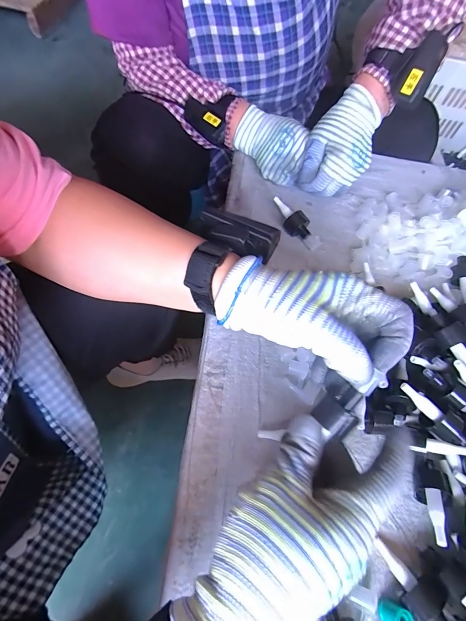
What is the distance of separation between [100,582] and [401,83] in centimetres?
85.9

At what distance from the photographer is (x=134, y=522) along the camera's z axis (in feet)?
2.04

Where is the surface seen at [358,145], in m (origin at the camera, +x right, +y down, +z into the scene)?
(0.161, -0.212, 0.427)

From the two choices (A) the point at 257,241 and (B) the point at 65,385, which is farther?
(B) the point at 65,385

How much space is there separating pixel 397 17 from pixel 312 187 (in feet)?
0.64

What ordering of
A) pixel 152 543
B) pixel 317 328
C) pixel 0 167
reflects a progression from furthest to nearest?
pixel 152 543 → pixel 0 167 → pixel 317 328

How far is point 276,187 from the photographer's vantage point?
49.4 cm

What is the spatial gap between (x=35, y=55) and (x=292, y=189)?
1.45 m

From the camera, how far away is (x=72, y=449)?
34.1cm

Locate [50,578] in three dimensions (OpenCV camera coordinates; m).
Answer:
(-0.164, 0.240, 0.299)

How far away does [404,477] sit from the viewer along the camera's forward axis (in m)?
0.32

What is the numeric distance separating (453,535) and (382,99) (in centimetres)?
47.7

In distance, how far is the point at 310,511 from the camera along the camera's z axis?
0.630 feet

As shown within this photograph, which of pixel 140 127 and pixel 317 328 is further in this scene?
pixel 140 127

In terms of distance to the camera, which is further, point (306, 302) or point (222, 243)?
point (222, 243)

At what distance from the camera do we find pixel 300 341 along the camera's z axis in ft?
0.74

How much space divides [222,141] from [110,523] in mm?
689

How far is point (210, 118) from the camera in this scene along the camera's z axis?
18.36 inches

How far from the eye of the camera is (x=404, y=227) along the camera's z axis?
450 mm

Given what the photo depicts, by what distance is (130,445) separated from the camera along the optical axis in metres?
0.68

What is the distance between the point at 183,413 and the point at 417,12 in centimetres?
70.9

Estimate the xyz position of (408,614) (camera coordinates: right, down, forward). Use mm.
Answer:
(134, 232, 254)

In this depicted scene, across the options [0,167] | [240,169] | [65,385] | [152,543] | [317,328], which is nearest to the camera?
[317,328]
